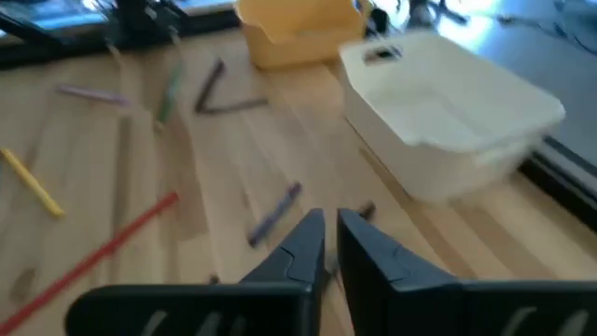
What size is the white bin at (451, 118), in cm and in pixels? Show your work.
Real size ≈ 20.4 cm
Edges: (344, 69), (517, 165)
Apparent size = √((517 − 344)² + (165 − 69)²) = 198 px
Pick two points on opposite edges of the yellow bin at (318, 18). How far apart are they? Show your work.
Real size ≈ 18.3 cm
Edges: (244, 34), (363, 34)
Apparent size = 363 − 244 = 119 px
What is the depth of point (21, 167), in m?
0.34
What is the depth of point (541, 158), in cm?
30.4
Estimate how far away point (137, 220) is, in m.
0.29
